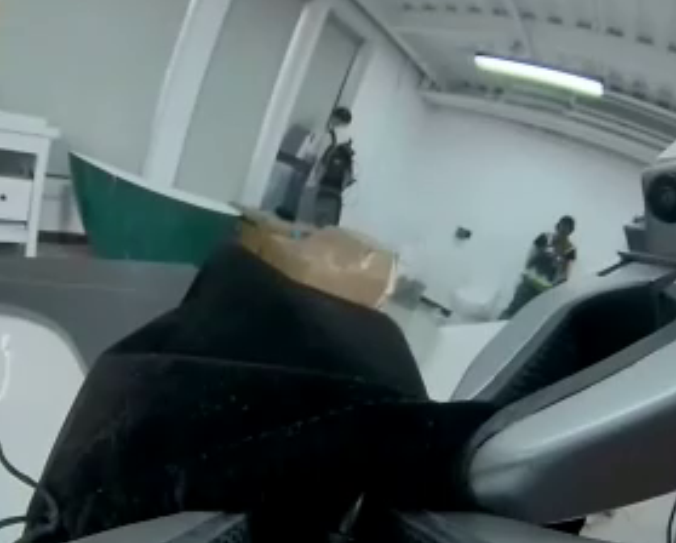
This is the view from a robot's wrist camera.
farther of the spot at pixel <291, 117> and the spot at pixel <59, 119>: The spot at pixel <291, 117>
foreground pick, the spot at pixel <81, 86> vs the spot at pixel <500, 483>: The spot at pixel <500, 483>
camera-to-spot at pixel <391, 13> distance: 359 cm
the spot at pixel <500, 483>–the spot at pixel <81, 86> distance: 306 cm
depth margin the spot at pixel <592, 209> over the spot at pixel <105, 88>: 143 cm
point-to-point distance the spot at pixel <592, 209>–the spot at pixel <105, 88>: 471 cm
est. distance the spot at pixel <391, 13> to the spot at pixel <291, 117>: 158 cm
